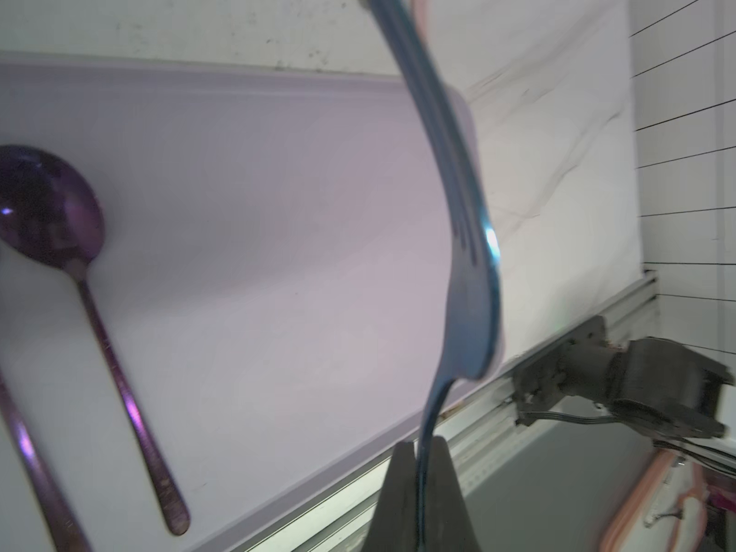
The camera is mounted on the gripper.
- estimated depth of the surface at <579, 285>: 41.7 cm.
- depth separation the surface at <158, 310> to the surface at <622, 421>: 9.4 cm.
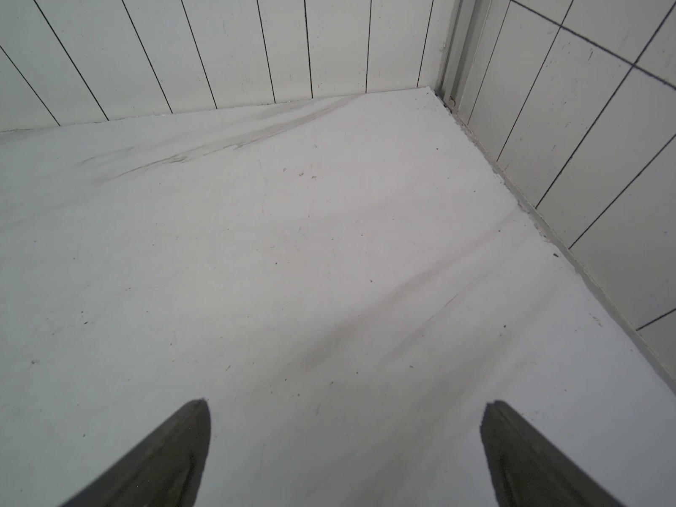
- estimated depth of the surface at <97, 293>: 20.5 cm.
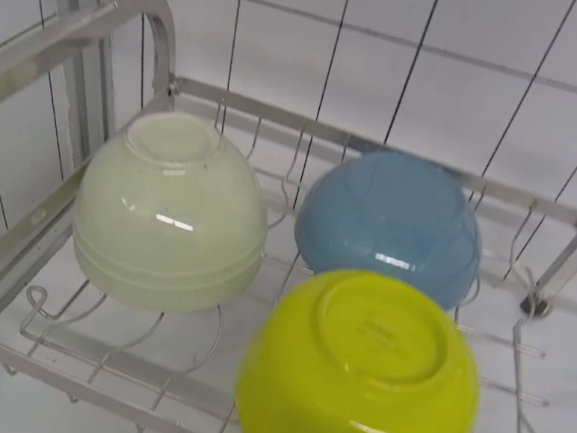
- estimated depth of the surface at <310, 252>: 29.7 cm.
